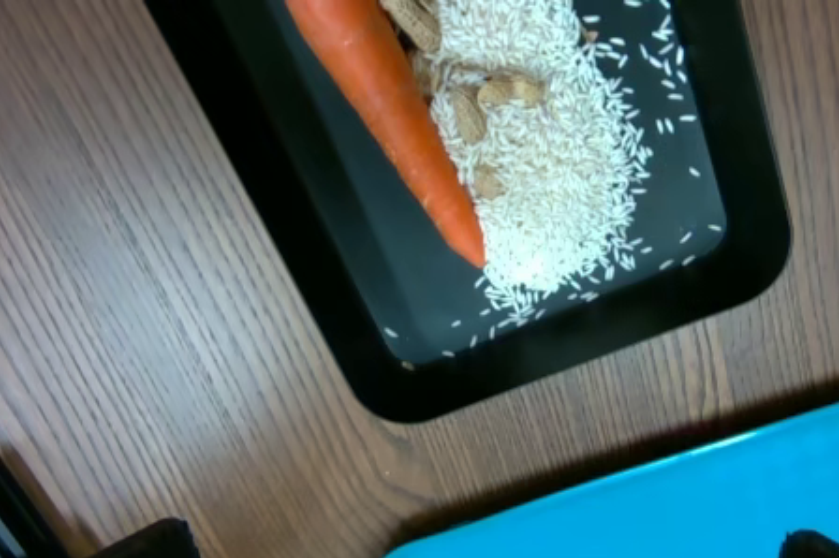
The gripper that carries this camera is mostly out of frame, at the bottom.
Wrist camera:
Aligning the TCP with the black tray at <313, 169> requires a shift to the left.
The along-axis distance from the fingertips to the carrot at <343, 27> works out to 171 mm.
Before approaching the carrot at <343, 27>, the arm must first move 52 mm left and 77 mm up.
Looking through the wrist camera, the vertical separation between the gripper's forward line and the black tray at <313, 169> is 23 mm up.
